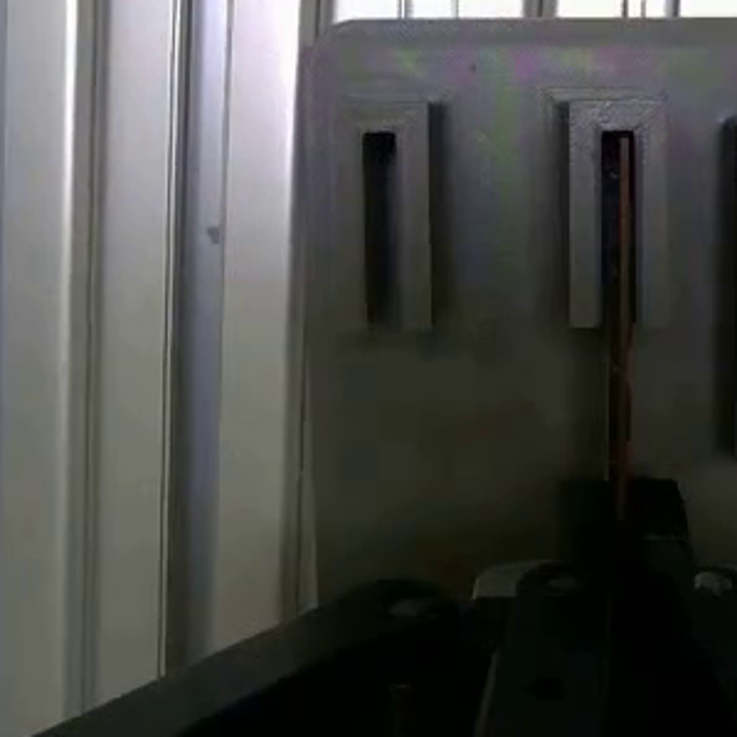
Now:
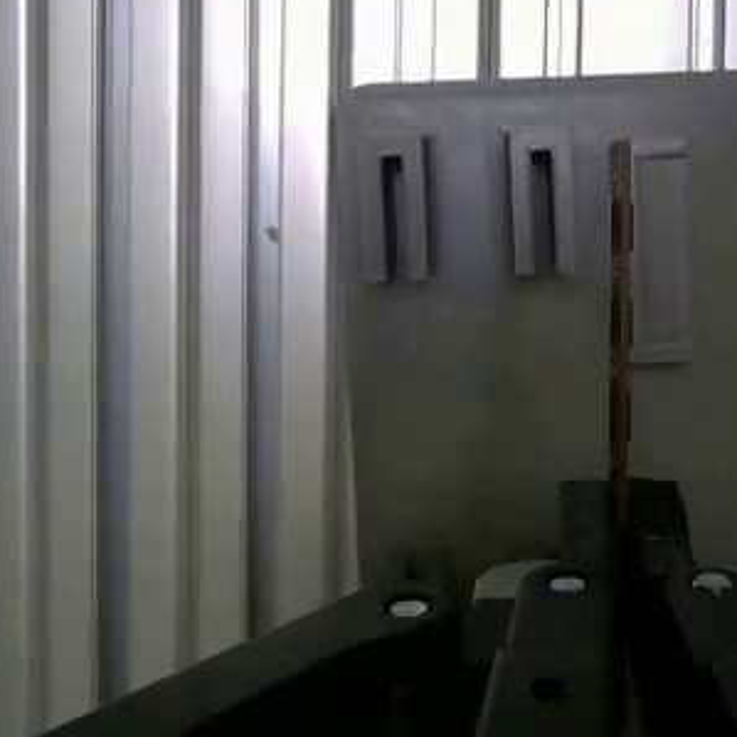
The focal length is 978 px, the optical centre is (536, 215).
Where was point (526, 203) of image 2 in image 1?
[591, 212]
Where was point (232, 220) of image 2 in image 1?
[153, 211]
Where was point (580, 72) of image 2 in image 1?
[678, 12]
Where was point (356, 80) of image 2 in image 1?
[340, 10]
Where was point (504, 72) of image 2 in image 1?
[563, 8]
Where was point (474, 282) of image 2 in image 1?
[505, 324]
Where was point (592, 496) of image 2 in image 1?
on the gripper
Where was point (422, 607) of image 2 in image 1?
on the gripper
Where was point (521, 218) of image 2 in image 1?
[582, 232]
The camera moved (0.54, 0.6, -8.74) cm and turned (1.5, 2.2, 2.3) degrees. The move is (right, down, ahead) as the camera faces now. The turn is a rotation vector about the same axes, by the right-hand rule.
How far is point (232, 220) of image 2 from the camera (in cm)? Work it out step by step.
In image 1: (153, 211)
Lens distortion: small
Corrected for the turn = (153, 211) rotated by (-1.5, -2.2, -2.3) degrees = (110, 253)
Disparity in x = 110 - 232 = -122 px
Pixels from centre = 110 - 536 = -426 px
Depth = (focal length * move right - pixels from centre * move ahead) / disparity = (978 * 0.54 - (-426) * (-8.74)) / (-122) = (528.12 - 3723.24) / (-122) = -3195.12 / (-122) = 26.2 cm
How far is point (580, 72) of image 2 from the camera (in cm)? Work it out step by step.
In image 1: (678, 12)
Lens distortion: small
Corrected for the turn = (678, 12) rotated by (-1.5, -2.2, -2.3) degrees = (632, 35)
Disparity in x = 632 - 580 = 52 px
Pixels from centre = 632 - 536 = 96 px
Depth = (focal length * move right - pixels from centre * move ahead) / disparity = (978 * 0.54 - 96 * (-8.74)) / 52 = (528.12 - (-839.04)) / 52 = 1367.16 / 52 = 26.3 cm
